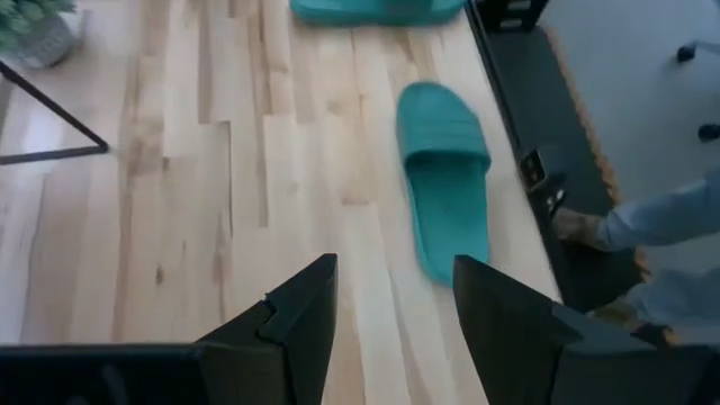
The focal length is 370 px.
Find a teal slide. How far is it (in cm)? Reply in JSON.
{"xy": [443, 151], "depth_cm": 40.1}
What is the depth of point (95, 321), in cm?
39.6
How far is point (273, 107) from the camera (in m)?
0.495
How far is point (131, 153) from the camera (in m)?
0.468
